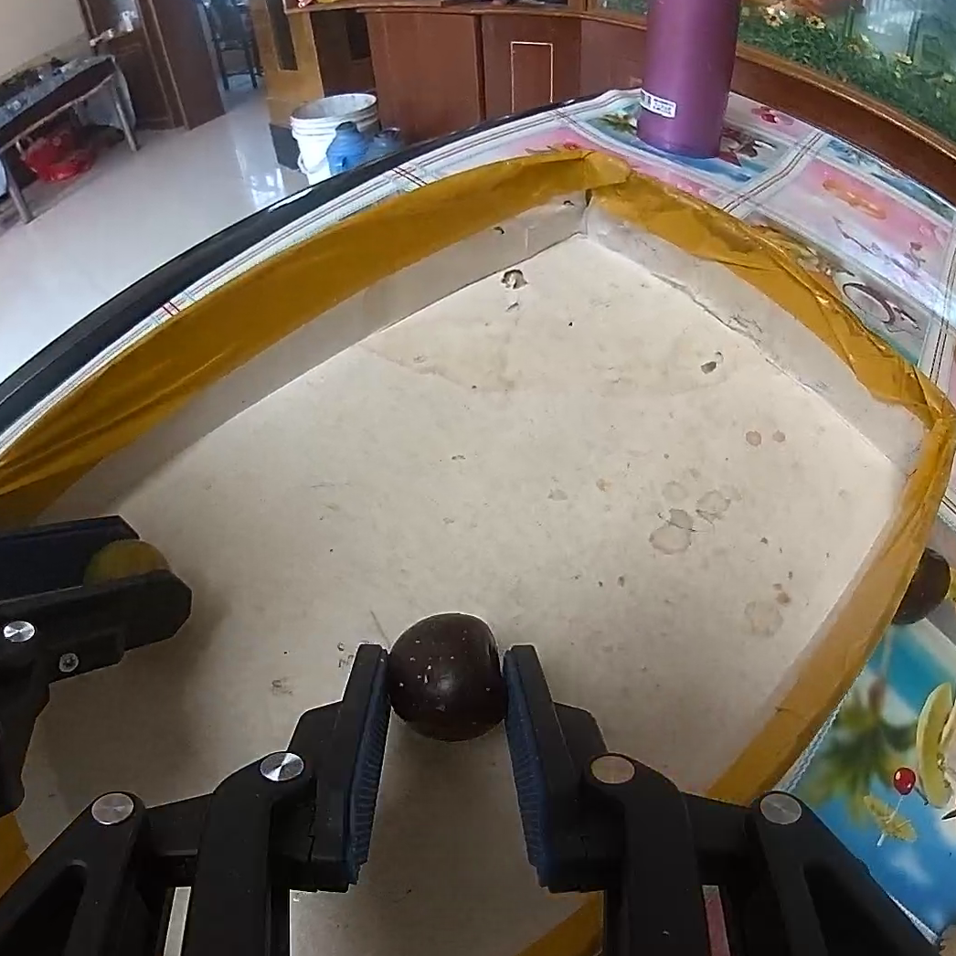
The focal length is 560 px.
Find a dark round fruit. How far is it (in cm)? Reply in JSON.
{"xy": [445, 683], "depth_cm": 11.0}
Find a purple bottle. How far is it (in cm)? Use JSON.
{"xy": [689, 105], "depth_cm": 27.1}
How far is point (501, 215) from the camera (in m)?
0.20
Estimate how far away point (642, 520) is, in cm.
15.6
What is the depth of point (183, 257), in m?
0.25
